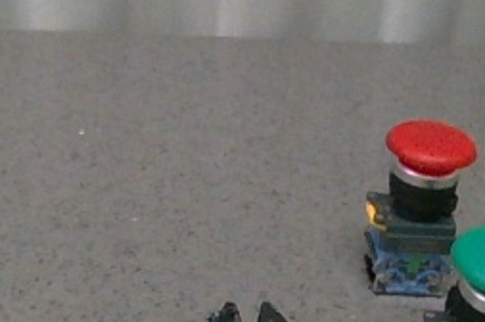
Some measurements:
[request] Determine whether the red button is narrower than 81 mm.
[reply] yes
